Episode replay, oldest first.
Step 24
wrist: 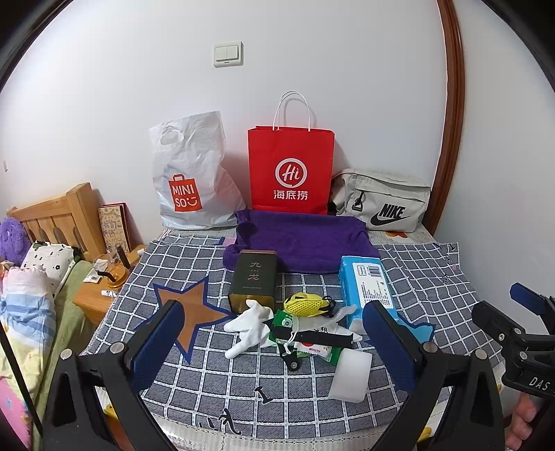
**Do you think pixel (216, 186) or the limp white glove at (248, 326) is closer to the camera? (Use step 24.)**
limp white glove at (248, 326)

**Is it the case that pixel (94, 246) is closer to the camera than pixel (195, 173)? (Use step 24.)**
No

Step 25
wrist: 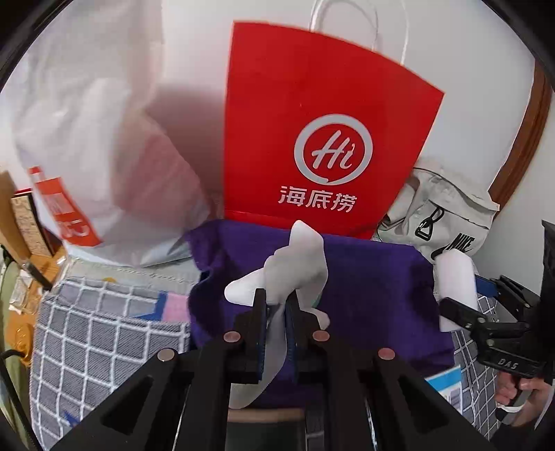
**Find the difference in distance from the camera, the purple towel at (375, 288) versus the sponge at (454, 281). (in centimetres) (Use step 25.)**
13.4

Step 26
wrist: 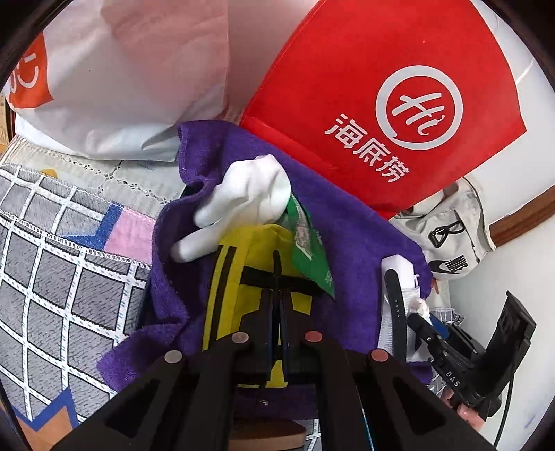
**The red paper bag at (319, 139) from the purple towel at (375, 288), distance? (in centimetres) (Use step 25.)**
21.8

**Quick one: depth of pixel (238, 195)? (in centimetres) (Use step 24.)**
60.0

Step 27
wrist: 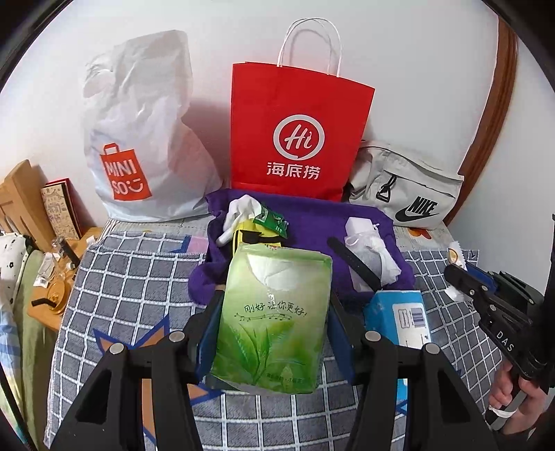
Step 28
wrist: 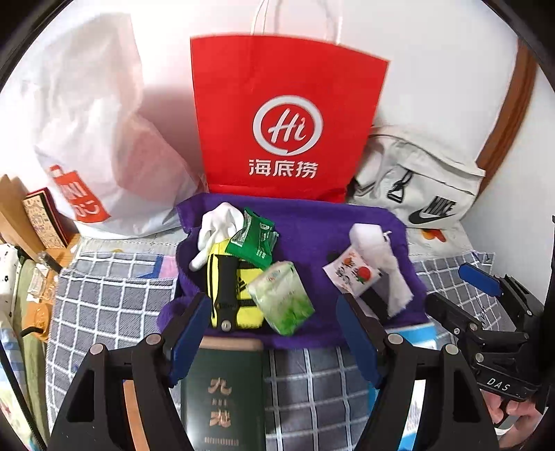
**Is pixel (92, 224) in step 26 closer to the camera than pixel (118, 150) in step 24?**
Yes

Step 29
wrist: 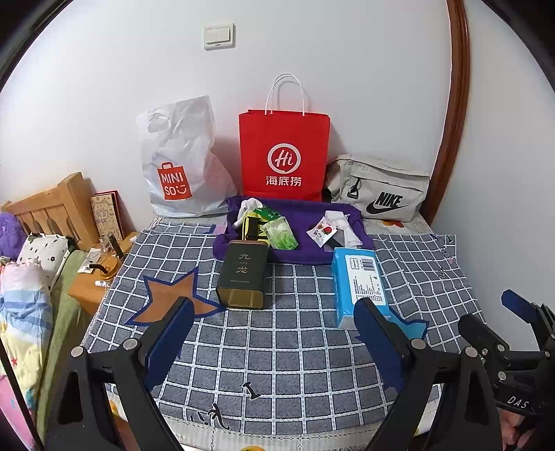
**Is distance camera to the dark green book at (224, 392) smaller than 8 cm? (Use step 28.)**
No

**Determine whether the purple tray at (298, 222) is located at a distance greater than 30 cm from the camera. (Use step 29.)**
Yes

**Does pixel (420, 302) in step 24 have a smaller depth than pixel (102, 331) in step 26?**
No

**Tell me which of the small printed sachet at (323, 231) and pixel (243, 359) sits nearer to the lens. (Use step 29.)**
pixel (243, 359)

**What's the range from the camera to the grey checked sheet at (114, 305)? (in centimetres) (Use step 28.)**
23.4

